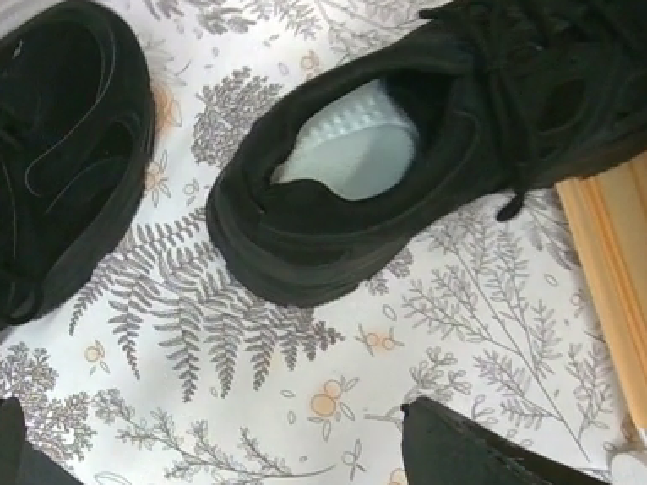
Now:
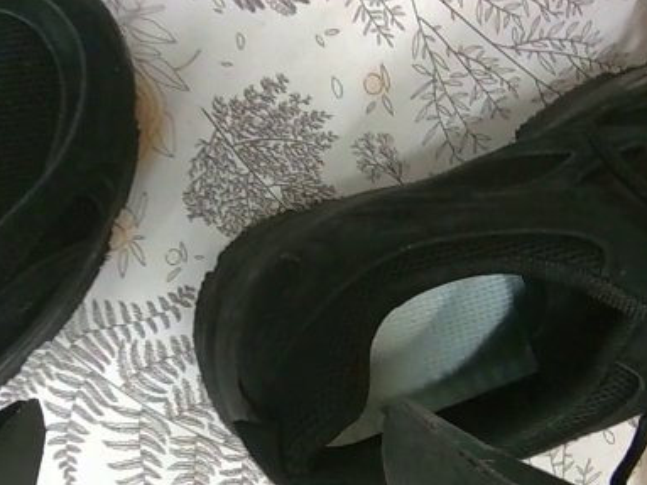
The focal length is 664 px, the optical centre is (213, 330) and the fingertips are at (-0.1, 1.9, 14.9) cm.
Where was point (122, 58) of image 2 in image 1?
[139, 53]
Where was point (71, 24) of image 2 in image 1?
[106, 22]
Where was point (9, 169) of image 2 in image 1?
[74, 101]
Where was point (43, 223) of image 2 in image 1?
[96, 135]
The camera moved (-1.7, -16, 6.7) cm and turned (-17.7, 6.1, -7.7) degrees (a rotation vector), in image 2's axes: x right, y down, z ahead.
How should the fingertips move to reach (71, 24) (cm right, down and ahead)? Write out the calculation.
Same point in image 1: (106, 22)
Lens distortion: small
Without the rotation = (106, 22) rotated by (17.7, -6.1, 7.7) degrees = (67, -314)
Disparity in y = -314 − 24 = -338 px
Pixels from centre = -314 − 330 = -644 px
Depth = (focal length × move down − pixels from centre × move ahead) / disparity = (664 × (-16) − (-644) × 6.7) / (-338) = (-10624 − (-4314.8)) / (-338) = -6309.2 / (-338) = 18.7 cm
Right of the camera = (x − centre x) × depth / focal length = (71 − 213) × 18.7 / 664 = -4.0 cm
Down from the camera = (y − centre y) × depth / focal length = (24 − 330) × 18.7 / 664 = -8.6 cm
From the fingertips = (right, down, depth) − fingertips = (-4.0, -8.6, 18.7) − (-0.1, 1.9, 14.9) = (-3.9, -10.5, 3.8) cm
Between the fingers? no
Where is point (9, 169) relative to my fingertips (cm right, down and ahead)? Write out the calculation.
Same point in image 1: (74, 101)
Lens distortion: small
Without the rotation = (74, 101) rotated by (17.7, -6.1, 7.7) degrees = (19, -204)
Disparity in y = -204 − 169 = -373 px
Pixels from centre = -204 − 330 = -534 px
Depth = (focal length × move down − pixels from centre × move ahead) / disparity = (664 × (-16) − (-534) × 6.7) / (-373) = (-10624 − (-3577.8)) / (-373) = -7046.2 / (-373) = 18.9 cm
Right of the camera = (x − centre x) × depth / focal length = (9 − 213) × 18.9 / 664 = -5.8 cm
Down from the camera = (y − centre y) × depth / focal length = (169 − 330) × 18.9 / 664 = -4.6 cm
From the fingertips = (right, down, depth) − fingertips = (-5.8, -4.6, 18.9) − (-0.1, 1.9, 14.9) = (-5.7, -6.5, 4.0) cm
Between the fingers? no
